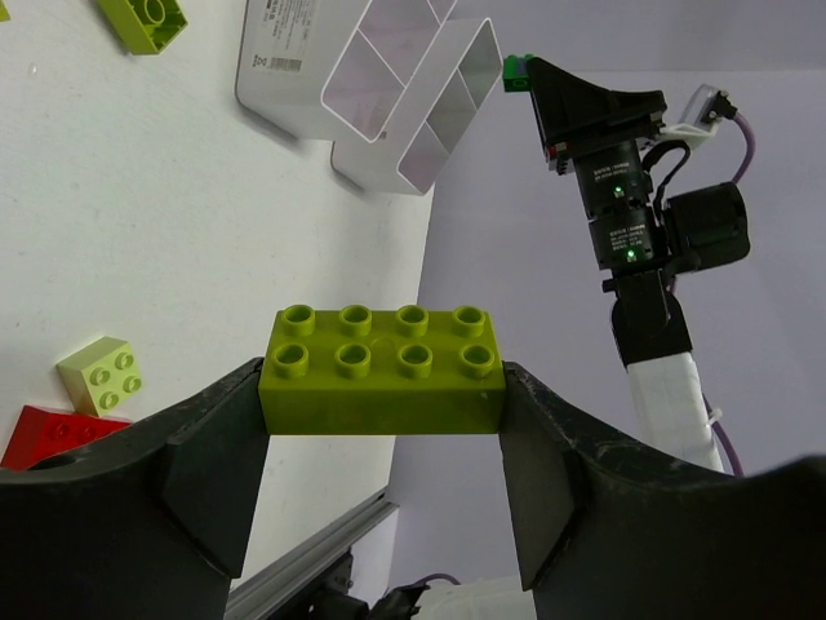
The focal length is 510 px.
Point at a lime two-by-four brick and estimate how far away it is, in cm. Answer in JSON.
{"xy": [382, 375], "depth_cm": 12.7}
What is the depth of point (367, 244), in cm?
60.4
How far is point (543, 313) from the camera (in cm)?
79.6
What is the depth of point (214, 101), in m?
0.343
